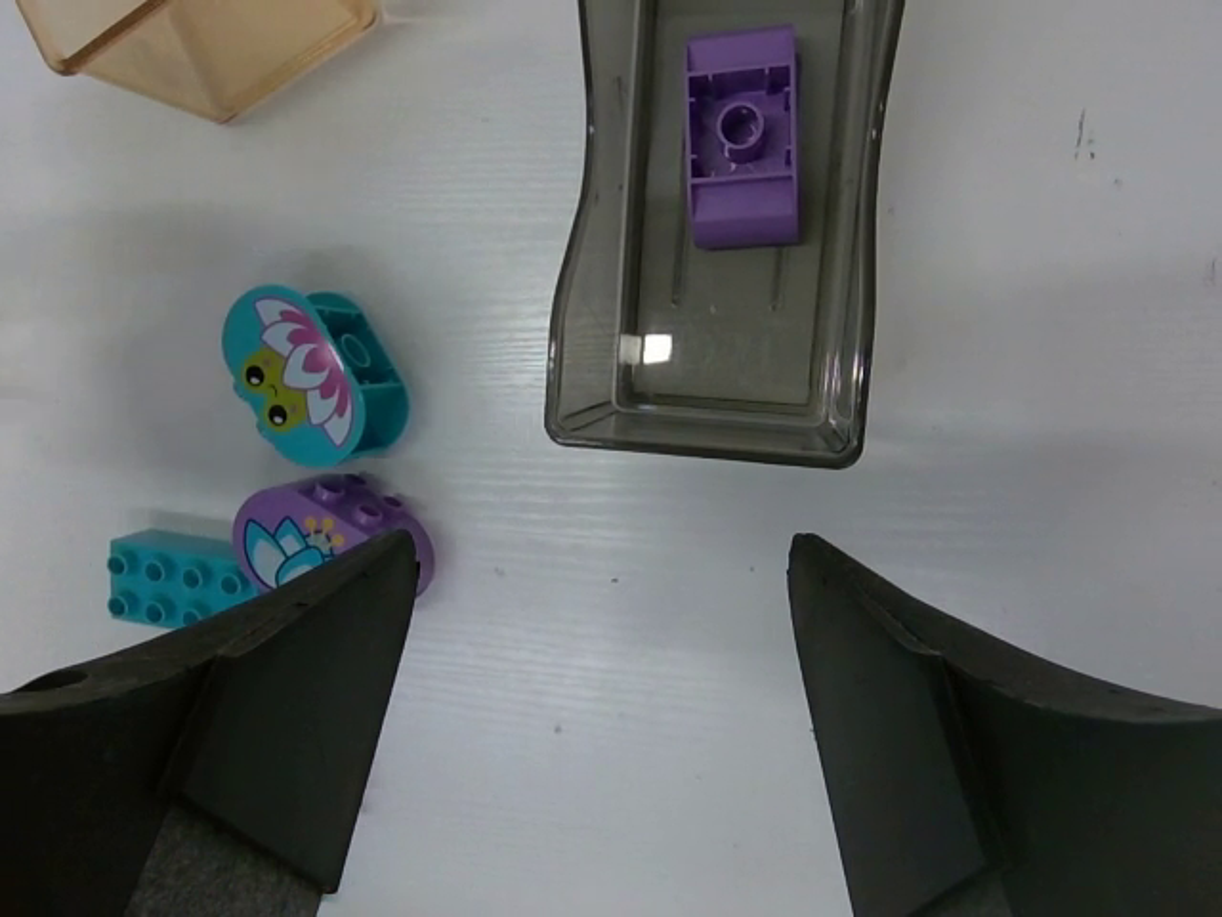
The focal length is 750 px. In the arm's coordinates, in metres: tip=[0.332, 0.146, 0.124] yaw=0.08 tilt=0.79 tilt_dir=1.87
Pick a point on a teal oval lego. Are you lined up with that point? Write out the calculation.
Teal oval lego: pixel (316, 377)
Going straight down, the gripper lands at: (681, 477)
Error right in the image ≈ -0.115 m
Error up in the image ≈ 0.033 m
Image right, in the arm's axes = (cos(yaw), sin(yaw)) = (cos(0.08), sin(0.08)) = (0.997, 0.080)
Image up, in the arm's axes = (-sin(yaw), cos(yaw)) = (-0.080, 0.997)
Move = error right × image right + error up × image up = -0.115 × (0.997, 0.080) + 0.033 × (-0.080, 0.997) = (-0.117, 0.024) m
Goal = tip + move = (0.332, 0.146) + (-0.117, 0.024) = (0.215, 0.170) m
Length of the move = √((-0.117)² + 0.024²) = 0.119 m
Lined up (within 0.02 m)? 0.119 ≥ 0.02, so no
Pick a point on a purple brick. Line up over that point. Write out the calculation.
Purple brick: pixel (739, 71)
Going straight down, the gripper lands at: (681, 477)
Error right in the image ≈ 0.020 m
Error up in the image ≈ 0.120 m
Image right, in the arm's axes = (cos(yaw), sin(yaw)) = (cos(0.08), sin(0.08)) = (0.997, 0.080)
Image up, in the arm's axes = (-sin(yaw), cos(yaw)) = (-0.080, 0.997)
Move = error right × image right + error up × image up = 0.020 × (0.997, 0.080) + 0.120 × (-0.080, 0.997) = (0.010, 0.121) m
Goal = tip + move = (0.332, 0.146) + (0.010, 0.121) = (0.342, 0.267) m
Length of the move = √(0.010² + 0.121²) = 0.121 m
Already lined up (within 0.02 m)? 0.121 ≥ 0.02, so no
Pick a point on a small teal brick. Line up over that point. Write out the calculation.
Small teal brick: pixel (172, 581)
Going straight down, the gripper lands at: (681, 477)
Error right in the image ≈ -0.187 m
Error up in the image ≈ -0.042 m
Image right, in the arm's axes = (cos(yaw), sin(yaw)) = (cos(0.08), sin(0.08)) = (0.997, 0.080)
Image up, in the arm's axes = (-sin(yaw), cos(yaw)) = (-0.080, 0.997)
Move = error right × image right + error up × image up = -0.187 × (0.997, 0.080) + (-0.042) × (-0.080, 0.997) = (-0.183, -0.057) m
Goal = tip + move = (0.332, 0.146) + (-0.183, -0.057) = (0.149, 0.089) m
Length of the move = √((-0.183)² + (-0.057)²) = 0.192 m
Already lined up (within 0.02 m)? 0.192 ≥ 0.02, so no
